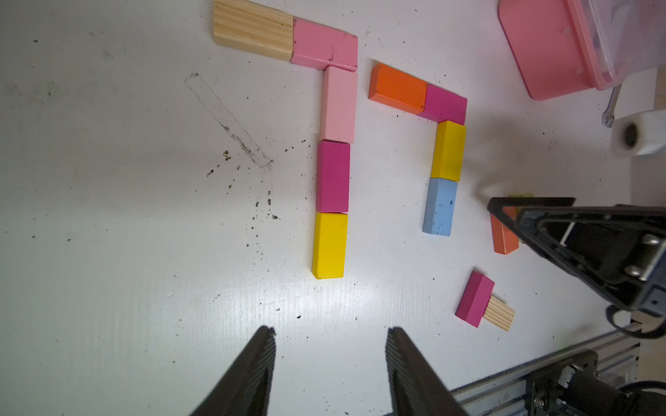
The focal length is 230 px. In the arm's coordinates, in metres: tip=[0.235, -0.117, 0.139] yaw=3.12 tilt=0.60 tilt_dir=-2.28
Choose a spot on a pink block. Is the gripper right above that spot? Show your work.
Pink block: pixel (324, 46)
Where the gripper would land: (276, 263)
Offset right in the picture ≈ 0.039 m
Offset up in the picture ≈ 0.179 m
Picture right, in the arm's axes = (cos(yaw), sin(yaw)) = (cos(3.12), sin(3.12)) = (-1.000, 0.022)
Picture up, in the arm's axes = (-sin(yaw), cos(yaw)) = (-0.022, -1.000)
Move = offset right * picture right + offset up * picture up = 0.039 * (-1.000, 0.022) + 0.179 * (-0.022, -1.000) = (-0.043, -0.178) m
Target = tip + move = (0.235, -0.117) + (-0.043, -0.178) = (0.192, -0.295) m
Length of the move = sqrt((-0.043)^2 + (-0.178)^2) = 0.183 m
Lined up (within 0.02 m)? 0.183 >= 0.02, so no
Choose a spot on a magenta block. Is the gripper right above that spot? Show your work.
Magenta block: pixel (334, 152)
Where the gripper would land: (276, 263)
Offset right in the picture ≈ 0.049 m
Offset up in the picture ≈ 0.095 m
Picture right, in the arm's axes = (cos(yaw), sin(yaw)) = (cos(3.12), sin(3.12)) = (-1.000, 0.022)
Picture up, in the arm's axes = (-sin(yaw), cos(yaw)) = (-0.022, -1.000)
Move = offset right * picture right + offset up * picture up = 0.049 * (-1.000, 0.022) + 0.095 * (-0.022, -1.000) = (-0.051, -0.094) m
Target = tip + move = (0.235, -0.117) + (-0.051, -0.094) = (0.184, -0.211) m
Length of the move = sqrt((-0.051)^2 + (-0.094)^2) = 0.107 m
Lined up (within 0.02 m)? 0.107 >= 0.02, so no
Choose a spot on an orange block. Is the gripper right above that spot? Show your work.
Orange block: pixel (399, 90)
Where the gripper would land: (276, 263)
Offset right in the picture ≈ 0.118 m
Offset up in the picture ≈ 0.157 m
Picture right, in the arm's axes = (cos(yaw), sin(yaw)) = (cos(3.12), sin(3.12)) = (-1.000, 0.022)
Picture up, in the arm's axes = (-sin(yaw), cos(yaw)) = (-0.022, -1.000)
Move = offset right * picture right + offset up * picture up = 0.118 * (-1.000, 0.022) + 0.157 * (-0.022, -1.000) = (-0.121, -0.154) m
Target = tip + move = (0.235, -0.117) + (-0.121, -0.154) = (0.114, -0.271) m
Length of the move = sqrt((-0.121)^2 + (-0.154)^2) = 0.196 m
Lined up (within 0.02 m)? 0.196 >= 0.02, so no
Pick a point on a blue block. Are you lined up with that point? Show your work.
Blue block: pixel (442, 188)
Where the gripper would land: (276, 263)
Offset right in the picture ≈ 0.181 m
Offset up in the picture ≈ 0.066 m
Picture right, in the arm's axes = (cos(yaw), sin(yaw)) = (cos(3.12), sin(3.12)) = (-1.000, 0.022)
Picture up, in the arm's axes = (-sin(yaw), cos(yaw)) = (-0.022, -1.000)
Move = offset right * picture right + offset up * picture up = 0.181 * (-1.000, 0.022) + 0.066 * (-0.022, -1.000) = (-0.182, -0.062) m
Target = tip + move = (0.235, -0.117) + (-0.182, -0.062) = (0.053, -0.179) m
Length of the move = sqrt((-0.182)^2 + (-0.062)^2) = 0.192 m
Lined up (within 0.02 m)? 0.192 >= 0.02, so no
